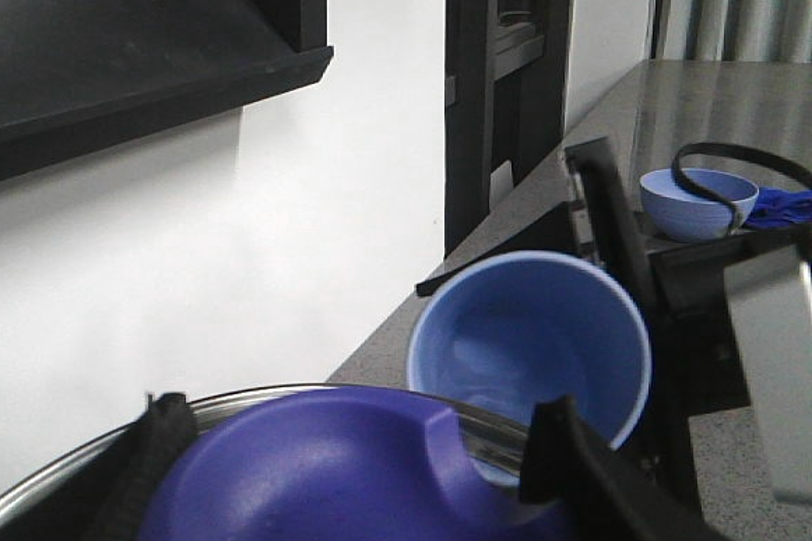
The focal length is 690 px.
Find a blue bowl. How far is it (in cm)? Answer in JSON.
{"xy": [527, 329], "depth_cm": 28.4}
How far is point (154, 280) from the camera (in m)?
0.427
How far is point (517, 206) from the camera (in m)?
1.053
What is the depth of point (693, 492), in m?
0.279
